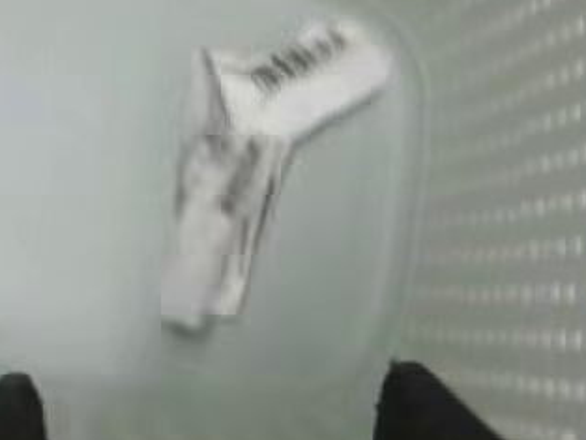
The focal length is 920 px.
- So how far away from us is the basket at (523, 117) in this picture? Answer in cm. No need to be exact.
- The depth is 22cm.
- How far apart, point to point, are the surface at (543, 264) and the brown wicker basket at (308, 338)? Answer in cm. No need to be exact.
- I can't find the brown wicker basket in this picture.
- Does the surface at (300, 25) lie beyond 60cm of the camera? Answer yes or no.
- No
- Does the surface at (553, 315) sit beyond the 30cm mark from the camera? Answer yes or no.
- No
